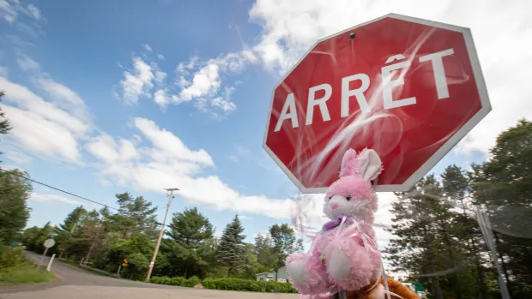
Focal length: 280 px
1. I'm trying to figure out if point (x=330, y=156) or the purple ribbon at (x=336, y=223) is closer to the camera. Which?
The purple ribbon at (x=336, y=223).
2. Depth of the octagonal stop sign at (x=377, y=101) from the viewer?
29.3 in.
3. Guess how far point (x=377, y=63) is from the lens.
30.8 in.
4. So how far away from us is point (x=463, y=98) in this picture?
25.4 in.
5. How far from the octagonal stop sign at (x=377, y=101) is the purple ribbon at (x=336, y=223)?
13.1 in.
6. Estimate the camera's range to point (x=407, y=66).
29.0 in.
